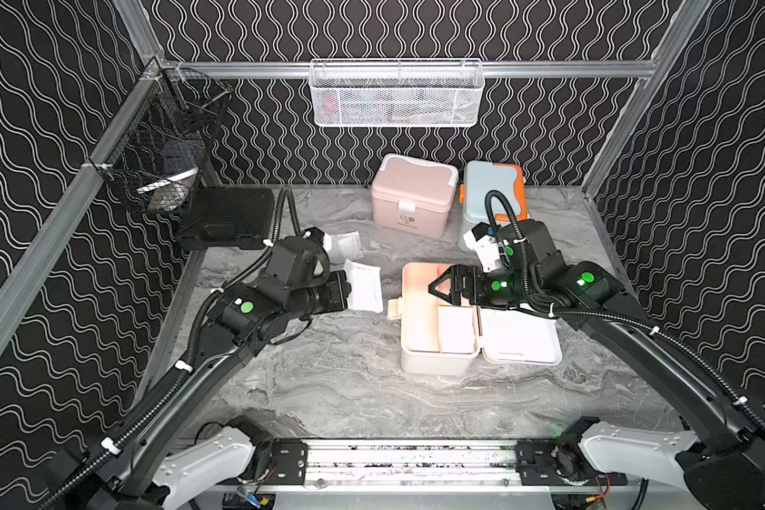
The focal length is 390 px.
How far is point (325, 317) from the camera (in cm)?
96.0
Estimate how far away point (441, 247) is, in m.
1.090
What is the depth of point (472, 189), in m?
1.050
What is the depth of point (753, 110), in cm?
70.3
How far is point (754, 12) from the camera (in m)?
0.710
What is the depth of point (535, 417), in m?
0.819
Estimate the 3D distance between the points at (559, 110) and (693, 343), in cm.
63.7
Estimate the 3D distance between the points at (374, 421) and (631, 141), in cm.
98.3
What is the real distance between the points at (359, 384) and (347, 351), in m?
0.081
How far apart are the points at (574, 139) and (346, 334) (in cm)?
83.9
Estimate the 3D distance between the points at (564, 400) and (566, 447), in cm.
18.1
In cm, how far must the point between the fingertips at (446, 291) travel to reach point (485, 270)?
10.4
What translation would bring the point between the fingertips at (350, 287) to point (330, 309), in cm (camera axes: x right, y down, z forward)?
-2.5, 2.1, -9.8
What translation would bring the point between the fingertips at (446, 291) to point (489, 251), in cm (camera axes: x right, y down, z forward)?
6.5, -7.9, -5.8
